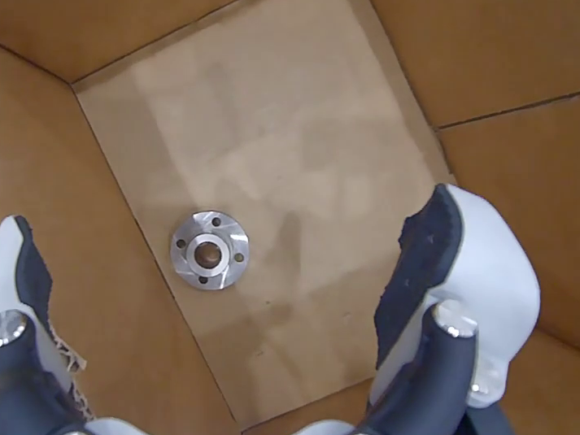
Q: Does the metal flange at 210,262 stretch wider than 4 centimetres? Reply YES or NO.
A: YES
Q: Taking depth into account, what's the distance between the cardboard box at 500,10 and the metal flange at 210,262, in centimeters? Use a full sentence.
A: The vector from the cardboard box at 500,10 to the metal flange at 210,262 has a length of 21.8 centimetres.
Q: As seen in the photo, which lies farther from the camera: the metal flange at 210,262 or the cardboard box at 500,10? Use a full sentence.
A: Of the metal flange at 210,262 and the cardboard box at 500,10, the one sitting further away is the metal flange.
